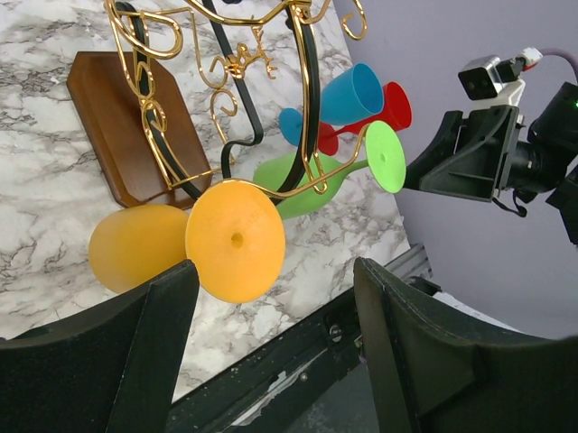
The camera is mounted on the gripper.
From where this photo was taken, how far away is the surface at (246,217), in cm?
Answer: 22.8
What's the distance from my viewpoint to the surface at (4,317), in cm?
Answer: 32.8
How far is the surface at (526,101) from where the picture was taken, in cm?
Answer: 65.3
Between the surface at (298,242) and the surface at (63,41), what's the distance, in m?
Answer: 0.419
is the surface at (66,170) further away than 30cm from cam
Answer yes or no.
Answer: yes
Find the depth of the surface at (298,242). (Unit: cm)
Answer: 60.5
